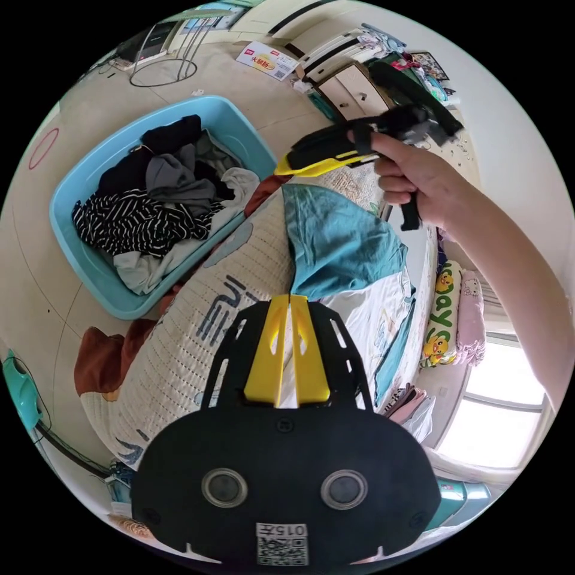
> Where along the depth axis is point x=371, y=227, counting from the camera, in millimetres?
That's 315 millimetres.
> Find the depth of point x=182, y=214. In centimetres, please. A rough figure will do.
Roughly 33 centimetres from the viewpoint.
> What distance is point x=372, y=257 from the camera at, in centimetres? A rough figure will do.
I'd estimate 30 centimetres.
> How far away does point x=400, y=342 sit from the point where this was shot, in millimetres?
Depth: 491 millimetres.
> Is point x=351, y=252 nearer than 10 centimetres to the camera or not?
no
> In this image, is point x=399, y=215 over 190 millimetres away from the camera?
yes
